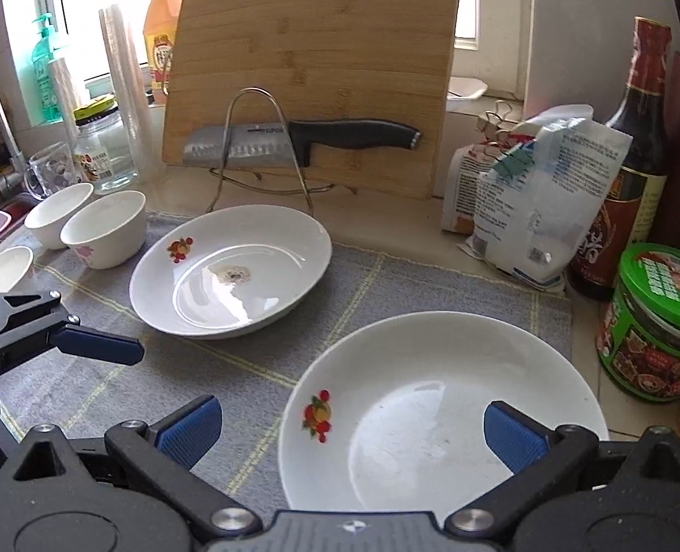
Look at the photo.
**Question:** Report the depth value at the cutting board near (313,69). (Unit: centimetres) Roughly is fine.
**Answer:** The cutting board near (313,69) sits about 37 cm away.

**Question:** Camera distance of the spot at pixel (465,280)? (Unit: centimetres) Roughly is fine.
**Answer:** That's 34 cm.

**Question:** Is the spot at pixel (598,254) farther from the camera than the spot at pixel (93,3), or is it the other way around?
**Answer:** Looks like the spot at pixel (93,3).

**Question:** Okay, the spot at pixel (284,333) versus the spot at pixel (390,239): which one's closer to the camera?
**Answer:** Pretty sure it's the spot at pixel (284,333).

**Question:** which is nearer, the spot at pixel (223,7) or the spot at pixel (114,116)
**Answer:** the spot at pixel (223,7)

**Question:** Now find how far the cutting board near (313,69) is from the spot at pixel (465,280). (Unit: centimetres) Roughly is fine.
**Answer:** Straight line: 25 cm.

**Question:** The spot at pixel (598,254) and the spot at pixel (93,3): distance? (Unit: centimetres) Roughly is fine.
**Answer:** They're about 107 cm apart.

